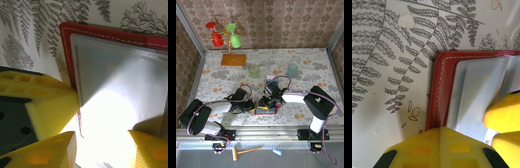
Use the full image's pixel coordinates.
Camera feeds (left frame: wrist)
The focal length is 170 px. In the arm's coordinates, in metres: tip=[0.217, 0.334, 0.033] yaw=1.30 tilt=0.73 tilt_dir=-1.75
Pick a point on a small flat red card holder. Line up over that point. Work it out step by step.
Small flat red card holder: pixel (103, 34)
Where the gripper would land: (118, 123)
Offset right in the picture ≈ -0.012 m
Offset up in the picture ≈ 0.054 m
Picture right, in the arm's axes = (cos(yaw), sin(yaw)) = (cos(1.30), sin(1.30)) = (0.267, 0.964)
Picture up, in the arm's axes = (-sin(yaw), cos(yaw)) = (-0.964, 0.267)
Move = offset right * picture right + offset up * picture up = -0.012 * (0.267, 0.964) + 0.054 * (-0.964, 0.267) = (-0.055, 0.003) m
New position = tip + move = (0.217, 0.334) + (-0.055, 0.003) = (0.162, 0.337) m
Distance to move = sqrt((-0.055)^2 + 0.003^2) = 0.055 m
Lined up before the move (within 0.02 m)? 0.055 >= 0.02, so no
